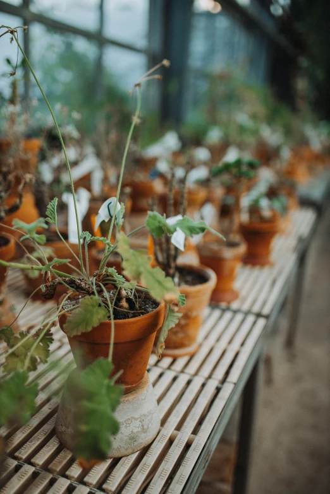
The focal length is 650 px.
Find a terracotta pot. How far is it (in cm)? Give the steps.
Location: (123, 345)
Opposite edges: (69, 342), (152, 345)
Span in the image = √((152 − 69)² + (345 − 342)²) = 83 px
Actual span ≈ 9.9 cm
Depth = focal length × actual span / span in the image = 650 × 9.9 / 83 = 77.5 cm
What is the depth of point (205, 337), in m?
1.07
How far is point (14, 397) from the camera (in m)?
0.66
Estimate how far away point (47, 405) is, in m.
0.86
